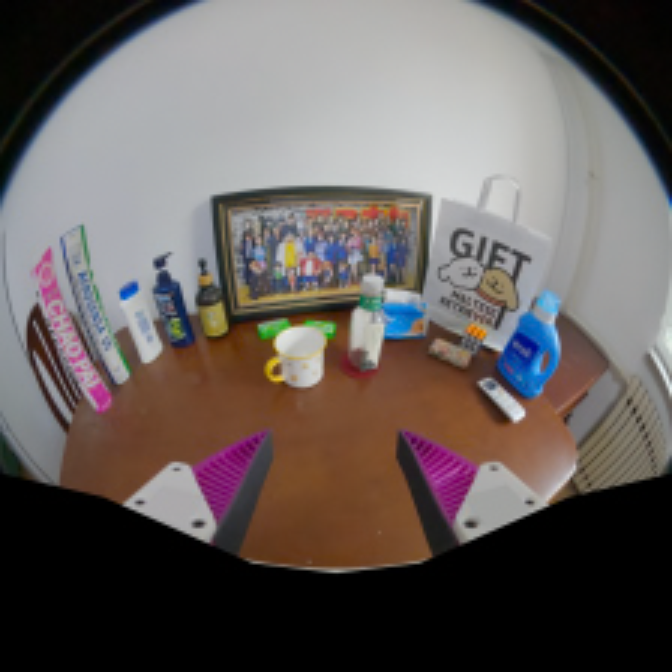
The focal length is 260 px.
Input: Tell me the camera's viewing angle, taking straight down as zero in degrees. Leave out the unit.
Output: 53
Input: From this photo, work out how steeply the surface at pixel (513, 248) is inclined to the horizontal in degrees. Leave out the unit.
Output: 87
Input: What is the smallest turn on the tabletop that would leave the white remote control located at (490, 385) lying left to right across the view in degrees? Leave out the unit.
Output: 70
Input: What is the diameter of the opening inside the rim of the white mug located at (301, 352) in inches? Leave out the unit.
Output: 3.3
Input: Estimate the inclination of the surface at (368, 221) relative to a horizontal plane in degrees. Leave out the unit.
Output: 78
